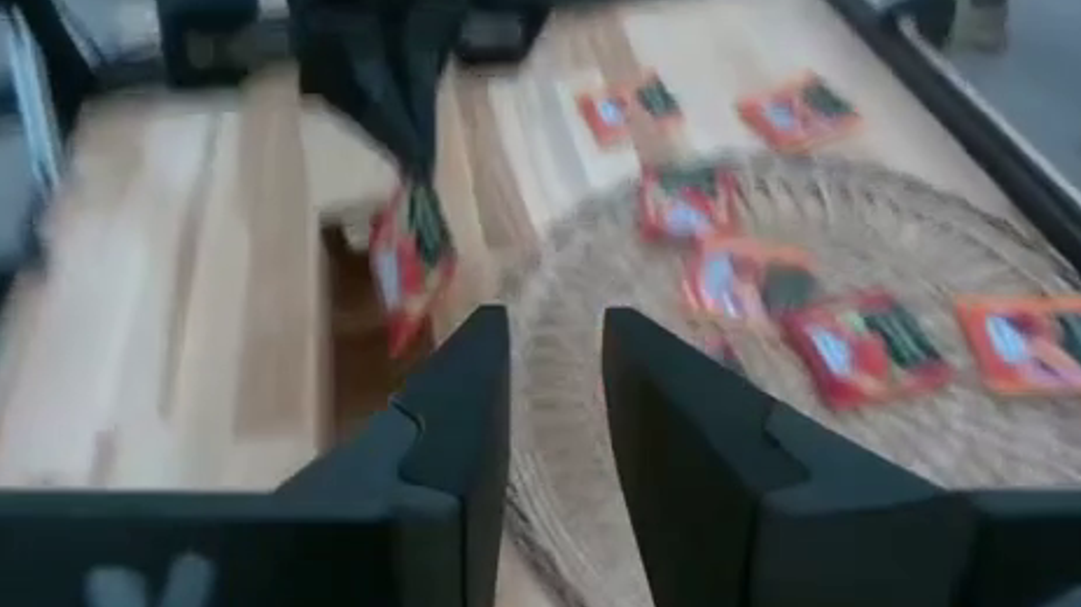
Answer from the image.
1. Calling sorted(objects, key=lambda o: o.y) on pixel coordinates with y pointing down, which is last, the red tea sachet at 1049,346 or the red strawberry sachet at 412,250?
The red tea sachet
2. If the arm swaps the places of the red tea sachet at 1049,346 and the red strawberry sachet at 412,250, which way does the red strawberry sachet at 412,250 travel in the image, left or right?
Right
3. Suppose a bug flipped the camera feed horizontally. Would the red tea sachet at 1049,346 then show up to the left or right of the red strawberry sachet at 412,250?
Left
